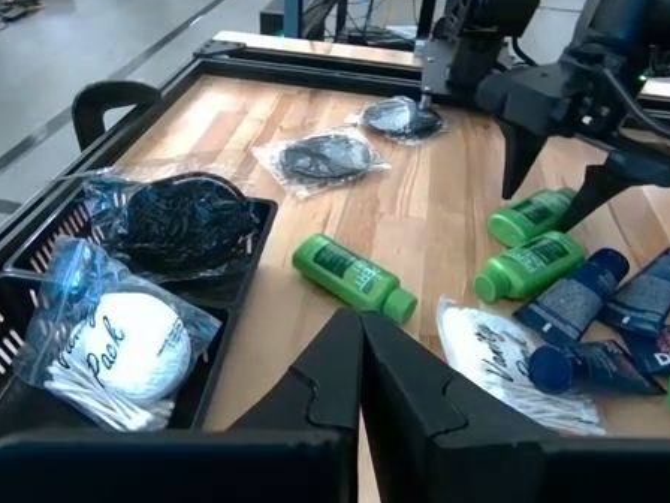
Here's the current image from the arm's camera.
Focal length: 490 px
| pixel (47, 159) depth value | 88 inches |
| point-to-point distance pixel (47, 159)–pixel (506, 258) | 95 inches |
| pixel (81, 108)/pixel (189, 5) farther from lens | Pixel (189, 5) |
| pixel (251, 107) depth from viewpoint | 25 inches |
| distance camera to pixel (506, 258) | 16 inches |
| camera range to pixel (624, 201) | 20 inches |
